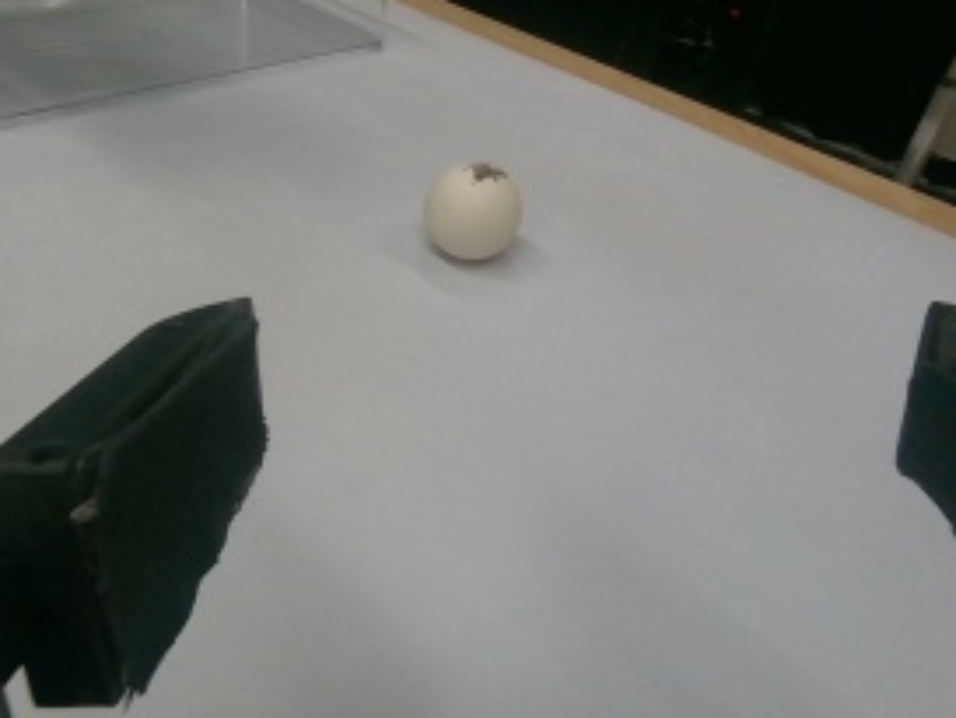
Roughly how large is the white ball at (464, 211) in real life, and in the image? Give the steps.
Physical size ≈ 3.7 cm
Edges: (425, 211), (520, 211)
Size in pixels = 520 - 425 = 95 px
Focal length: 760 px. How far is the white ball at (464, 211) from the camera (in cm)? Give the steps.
Distance from the camera = focal length × physical size / size in pixels = 760 × 3.7 / 95 = 29.6 cm
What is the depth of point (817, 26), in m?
1.539
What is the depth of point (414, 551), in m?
0.202
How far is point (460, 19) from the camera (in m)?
0.581
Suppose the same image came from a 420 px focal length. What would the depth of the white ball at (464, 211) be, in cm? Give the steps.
Distance from the camera = focal length × physical size / size in pixels = 420 × 3.7 / 95 = 16.4 cm
